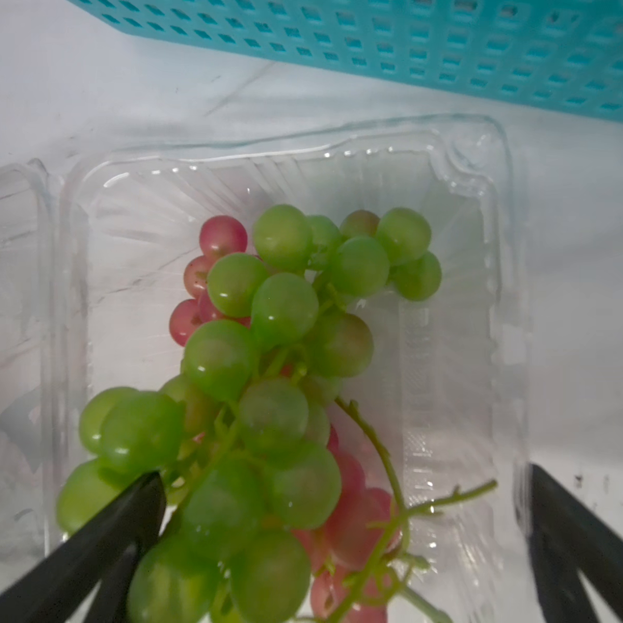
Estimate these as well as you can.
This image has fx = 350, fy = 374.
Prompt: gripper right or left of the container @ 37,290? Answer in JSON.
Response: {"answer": "right"}

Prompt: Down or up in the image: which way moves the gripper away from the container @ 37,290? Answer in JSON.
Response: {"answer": "down"}

